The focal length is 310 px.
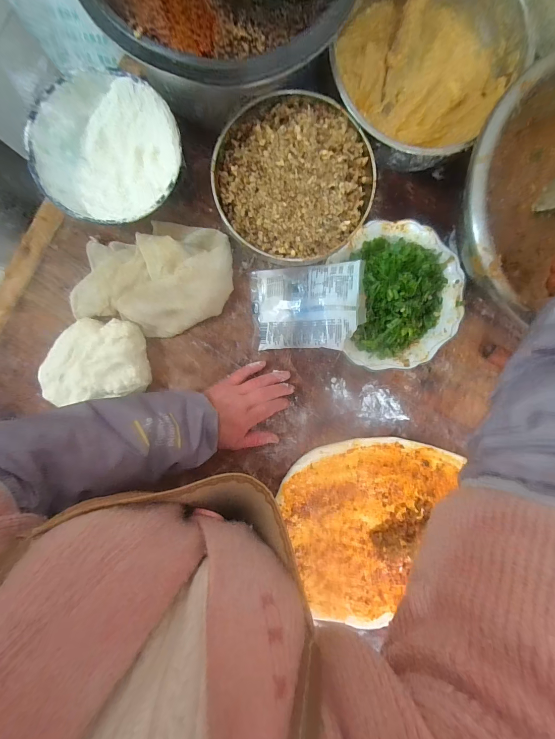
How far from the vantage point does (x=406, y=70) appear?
378 millimetres

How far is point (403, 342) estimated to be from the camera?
429 mm

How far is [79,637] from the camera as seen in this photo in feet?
0.435

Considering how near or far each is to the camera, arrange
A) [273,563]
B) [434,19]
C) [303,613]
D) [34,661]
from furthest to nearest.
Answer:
[434,19] > [273,563] > [303,613] > [34,661]

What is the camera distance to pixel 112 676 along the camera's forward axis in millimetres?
133

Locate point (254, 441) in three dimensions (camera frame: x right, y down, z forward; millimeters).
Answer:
(-31, 99, 421)

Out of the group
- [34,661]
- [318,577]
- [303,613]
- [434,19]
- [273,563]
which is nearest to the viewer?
[34,661]

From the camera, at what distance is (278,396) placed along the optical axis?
42.5 centimetres

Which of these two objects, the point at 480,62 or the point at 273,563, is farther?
the point at 480,62

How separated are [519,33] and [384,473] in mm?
562

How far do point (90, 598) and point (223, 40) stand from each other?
1.540ft

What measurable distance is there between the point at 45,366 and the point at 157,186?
0.264 meters

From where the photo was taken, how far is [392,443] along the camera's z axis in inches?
18.17

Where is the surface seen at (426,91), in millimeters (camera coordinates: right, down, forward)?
(186, -349, 386)

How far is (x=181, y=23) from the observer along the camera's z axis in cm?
30.9

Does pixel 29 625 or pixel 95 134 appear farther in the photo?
pixel 95 134

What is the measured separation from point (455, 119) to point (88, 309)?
0.542 m

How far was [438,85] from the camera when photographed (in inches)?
15.06

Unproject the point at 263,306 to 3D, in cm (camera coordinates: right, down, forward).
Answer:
(-2.0, -9.0, 43.7)

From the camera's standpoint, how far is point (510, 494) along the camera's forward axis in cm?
20.0

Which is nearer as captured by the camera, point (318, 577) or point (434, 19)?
point (434, 19)

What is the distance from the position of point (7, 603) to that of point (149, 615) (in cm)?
6.4

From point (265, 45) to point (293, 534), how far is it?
0.593m
